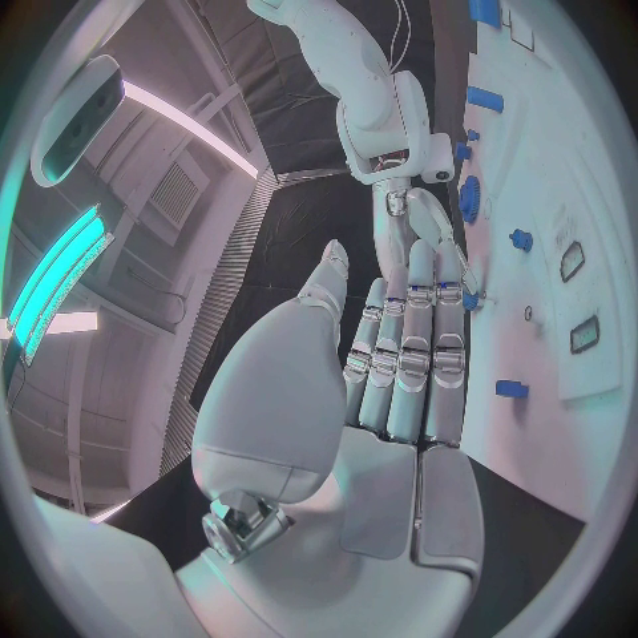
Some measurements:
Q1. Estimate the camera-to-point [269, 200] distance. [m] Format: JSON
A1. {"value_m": 1.36}

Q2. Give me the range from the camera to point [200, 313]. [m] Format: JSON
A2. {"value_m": 1.45}

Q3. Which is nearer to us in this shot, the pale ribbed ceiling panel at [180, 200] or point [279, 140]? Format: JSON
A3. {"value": "point [279, 140]"}

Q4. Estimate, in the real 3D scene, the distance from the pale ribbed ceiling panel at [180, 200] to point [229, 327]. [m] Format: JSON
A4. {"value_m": 1.63}

